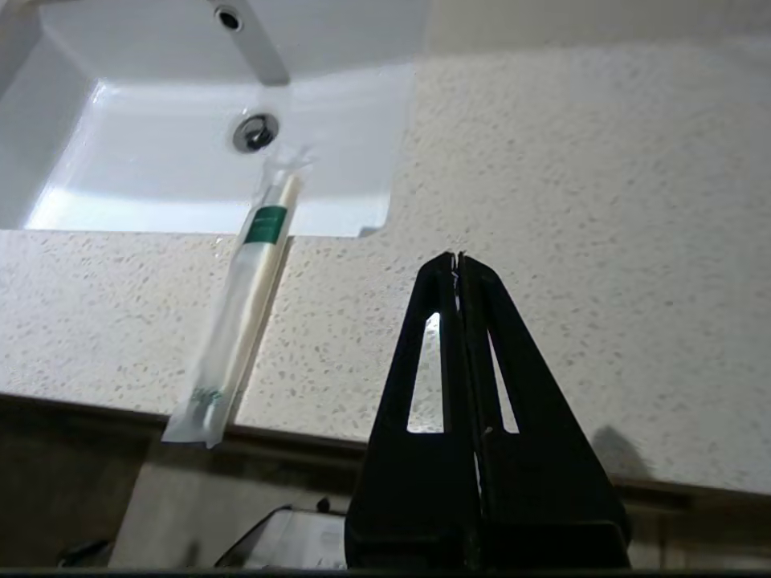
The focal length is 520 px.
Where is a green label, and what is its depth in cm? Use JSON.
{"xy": [264, 231], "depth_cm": 34.8}
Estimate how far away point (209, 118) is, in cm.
64.0
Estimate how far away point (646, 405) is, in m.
0.26
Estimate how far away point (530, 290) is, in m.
0.30
